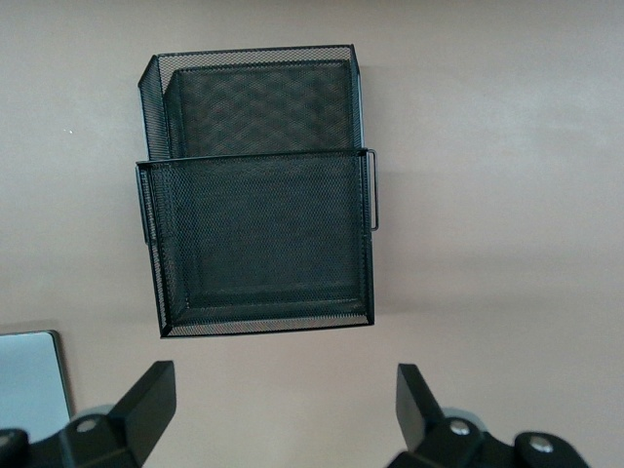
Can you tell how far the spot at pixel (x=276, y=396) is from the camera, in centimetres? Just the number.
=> 60.8
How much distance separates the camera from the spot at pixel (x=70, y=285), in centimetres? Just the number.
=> 57.2
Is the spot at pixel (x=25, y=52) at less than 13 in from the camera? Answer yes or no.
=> no
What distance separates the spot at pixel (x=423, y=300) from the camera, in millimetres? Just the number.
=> 588
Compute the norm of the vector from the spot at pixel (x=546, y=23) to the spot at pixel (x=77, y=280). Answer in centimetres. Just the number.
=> 78.0
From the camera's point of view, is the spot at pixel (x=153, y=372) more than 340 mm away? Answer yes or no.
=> no
